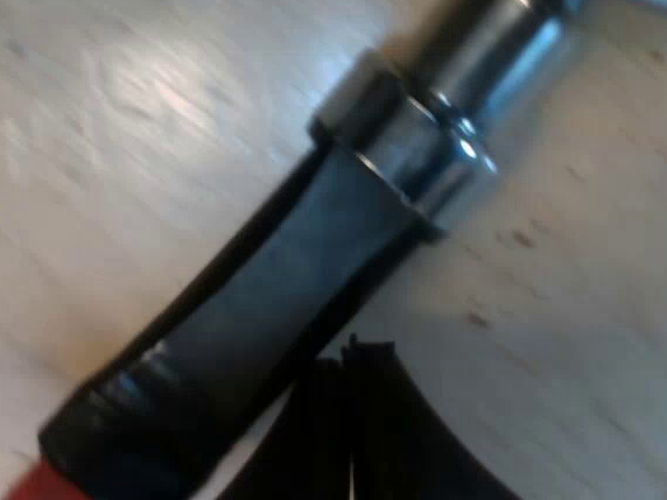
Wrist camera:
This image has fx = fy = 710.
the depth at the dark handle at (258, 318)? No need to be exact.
10 cm
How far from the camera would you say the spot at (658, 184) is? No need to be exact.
11 cm
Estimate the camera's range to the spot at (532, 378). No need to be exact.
12 cm
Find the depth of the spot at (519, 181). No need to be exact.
11 cm
